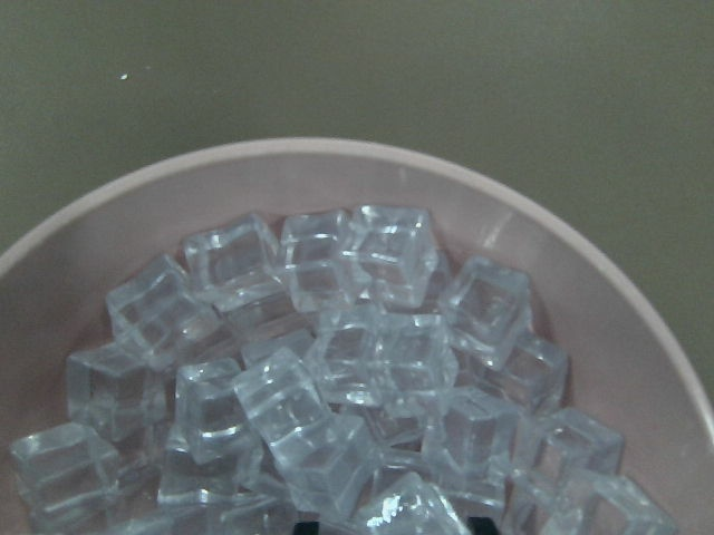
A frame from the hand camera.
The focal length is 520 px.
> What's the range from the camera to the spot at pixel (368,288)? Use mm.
Maybe 156 millimeters.
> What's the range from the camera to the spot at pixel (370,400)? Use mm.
Maybe 158 millimeters.
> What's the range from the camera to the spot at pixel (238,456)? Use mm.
Maybe 158 millimeters.
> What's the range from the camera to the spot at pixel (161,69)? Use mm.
Maybe 219 millimeters.
